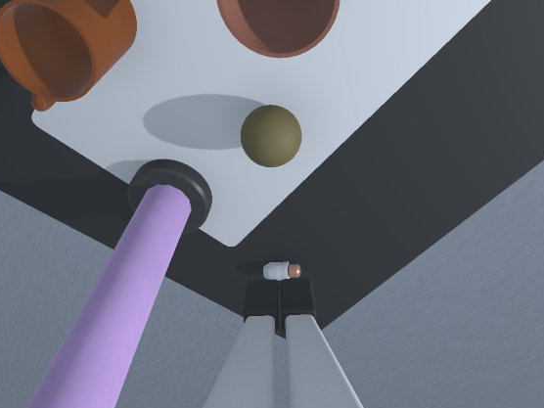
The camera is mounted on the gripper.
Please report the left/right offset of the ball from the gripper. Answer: 0.003 m left
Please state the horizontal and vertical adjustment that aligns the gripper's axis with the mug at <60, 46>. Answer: 0.188 m left, 0.048 m up
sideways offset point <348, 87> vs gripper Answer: 0.067 m right
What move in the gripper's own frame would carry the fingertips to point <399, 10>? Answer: 0.102 m right, 0.077 m up, 0.309 m forward
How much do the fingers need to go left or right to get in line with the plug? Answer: 0.006 m right
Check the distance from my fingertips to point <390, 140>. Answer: 0.362 m
